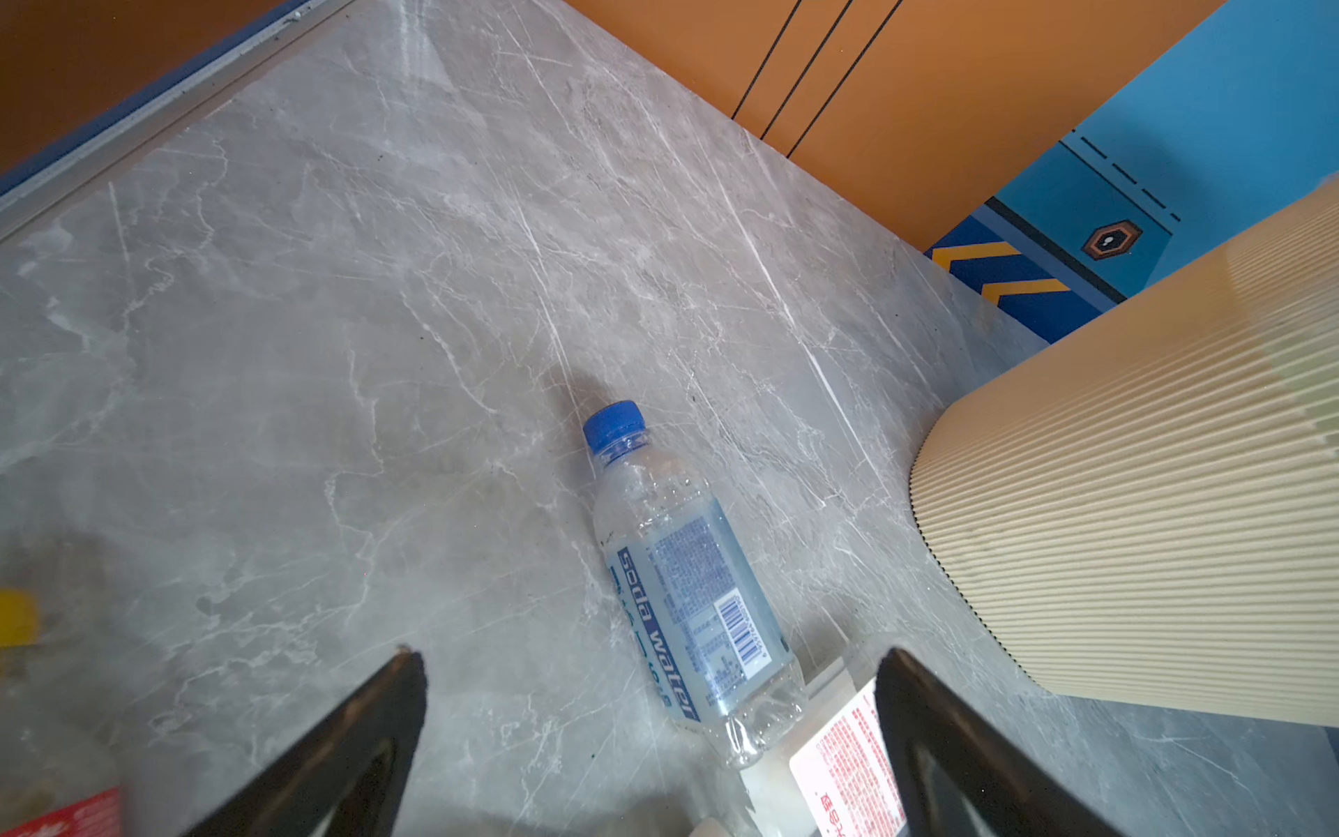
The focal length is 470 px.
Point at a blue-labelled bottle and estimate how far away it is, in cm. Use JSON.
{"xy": [722, 664], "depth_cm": 20.2}
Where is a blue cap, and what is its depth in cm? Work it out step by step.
Pixel: (616, 423)
Edges: (586, 437), (639, 411)
Size in the image = √((639 − 586)² + (437 − 411)²) = 59 px
Actual size ≈ 3.1 cm
Distance = focal length × actual size ÷ size in the image = 470 × 3.1 ÷ 59 = 24.7 cm
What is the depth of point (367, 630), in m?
0.20
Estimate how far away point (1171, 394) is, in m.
0.24
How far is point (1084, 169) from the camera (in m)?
0.46
